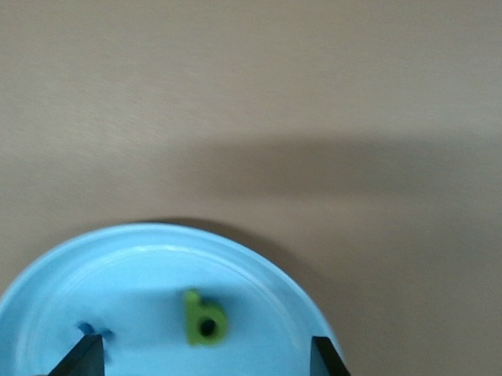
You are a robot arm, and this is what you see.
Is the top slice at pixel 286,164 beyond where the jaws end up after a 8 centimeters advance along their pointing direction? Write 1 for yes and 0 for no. Not in this picture.
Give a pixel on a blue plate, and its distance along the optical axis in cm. 35,301, 19.8 centimeters
